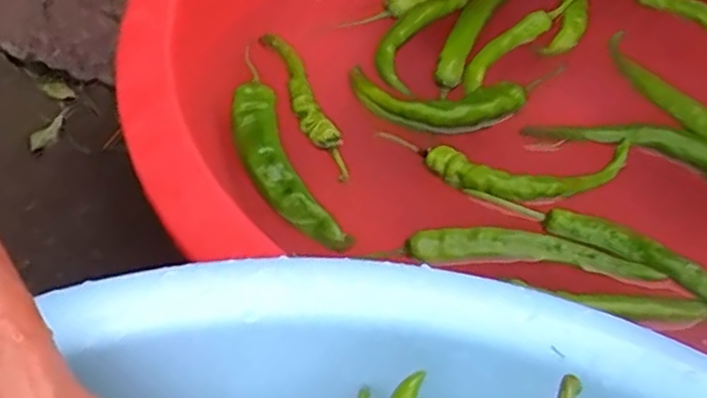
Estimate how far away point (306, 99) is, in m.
0.523
